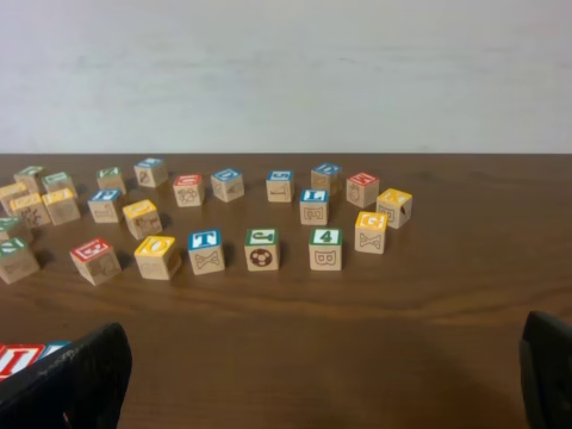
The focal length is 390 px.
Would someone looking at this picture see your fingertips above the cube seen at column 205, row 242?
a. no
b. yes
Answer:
a.
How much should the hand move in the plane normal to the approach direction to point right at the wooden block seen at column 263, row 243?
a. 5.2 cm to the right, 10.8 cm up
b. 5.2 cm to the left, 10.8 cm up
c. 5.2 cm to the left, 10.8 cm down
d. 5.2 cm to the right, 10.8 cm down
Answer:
c.
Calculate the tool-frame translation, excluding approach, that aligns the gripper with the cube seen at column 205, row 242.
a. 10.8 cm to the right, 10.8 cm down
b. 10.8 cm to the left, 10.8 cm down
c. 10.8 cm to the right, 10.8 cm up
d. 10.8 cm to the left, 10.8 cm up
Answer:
b.
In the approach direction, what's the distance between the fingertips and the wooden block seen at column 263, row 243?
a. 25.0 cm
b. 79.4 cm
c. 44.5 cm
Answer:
a.
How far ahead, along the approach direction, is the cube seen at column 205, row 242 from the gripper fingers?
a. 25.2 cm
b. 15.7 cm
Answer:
a.
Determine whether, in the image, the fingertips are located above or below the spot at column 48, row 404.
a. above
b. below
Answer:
a.
